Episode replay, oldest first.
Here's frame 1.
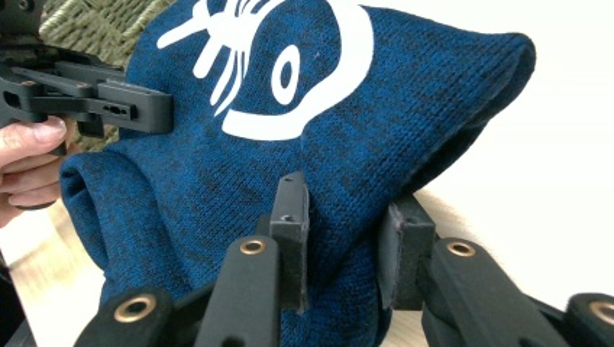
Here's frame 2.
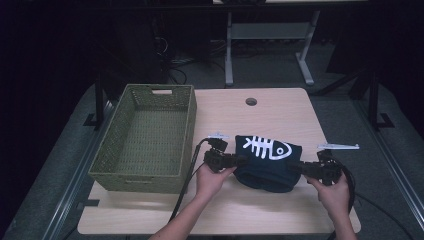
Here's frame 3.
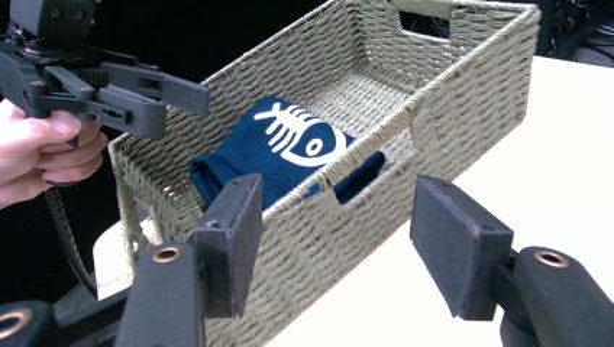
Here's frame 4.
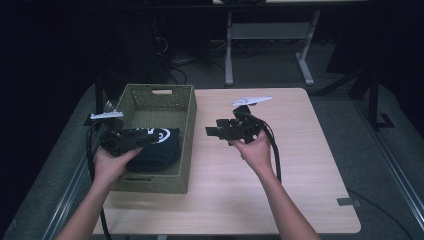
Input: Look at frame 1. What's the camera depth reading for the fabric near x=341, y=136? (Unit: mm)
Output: ~85mm
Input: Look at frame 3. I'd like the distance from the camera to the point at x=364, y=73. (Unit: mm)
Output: ~500mm
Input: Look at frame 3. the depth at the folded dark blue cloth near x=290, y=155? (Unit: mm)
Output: ~347mm
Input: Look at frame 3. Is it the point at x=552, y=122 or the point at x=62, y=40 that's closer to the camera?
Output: the point at x=62, y=40
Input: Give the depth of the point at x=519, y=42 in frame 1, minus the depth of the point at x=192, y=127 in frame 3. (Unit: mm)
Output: -347mm
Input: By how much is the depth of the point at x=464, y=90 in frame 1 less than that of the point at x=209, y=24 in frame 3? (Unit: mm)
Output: 795mm
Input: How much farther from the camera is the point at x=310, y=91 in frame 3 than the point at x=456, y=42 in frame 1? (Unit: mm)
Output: 413mm
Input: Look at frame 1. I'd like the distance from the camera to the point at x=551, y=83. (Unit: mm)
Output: ~167mm
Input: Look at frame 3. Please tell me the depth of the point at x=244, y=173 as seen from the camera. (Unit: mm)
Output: ~359mm
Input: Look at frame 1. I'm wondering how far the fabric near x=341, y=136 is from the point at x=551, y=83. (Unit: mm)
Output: ~151mm
